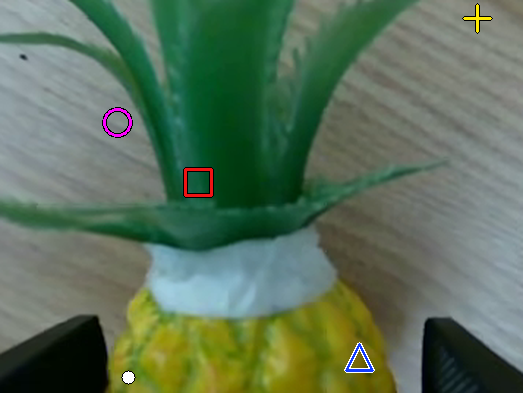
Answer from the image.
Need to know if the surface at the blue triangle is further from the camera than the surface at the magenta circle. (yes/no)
No
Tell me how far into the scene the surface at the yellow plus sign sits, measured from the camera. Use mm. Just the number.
131
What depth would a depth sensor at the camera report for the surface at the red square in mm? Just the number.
90
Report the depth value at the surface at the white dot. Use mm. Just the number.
91
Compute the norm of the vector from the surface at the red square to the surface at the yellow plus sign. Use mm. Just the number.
85
